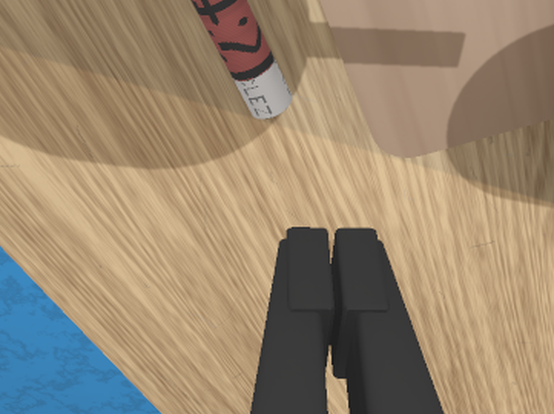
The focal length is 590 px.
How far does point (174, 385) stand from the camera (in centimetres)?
23.7

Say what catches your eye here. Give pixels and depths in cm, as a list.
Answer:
- battery (227, 17): 11.7 cm

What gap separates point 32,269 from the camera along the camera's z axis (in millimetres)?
190

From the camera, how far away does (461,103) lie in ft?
0.46

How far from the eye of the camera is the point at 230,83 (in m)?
0.14

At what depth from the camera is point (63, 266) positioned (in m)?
0.19

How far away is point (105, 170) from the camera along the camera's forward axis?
0.16 meters

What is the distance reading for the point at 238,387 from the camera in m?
0.24

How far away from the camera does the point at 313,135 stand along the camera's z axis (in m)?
0.15
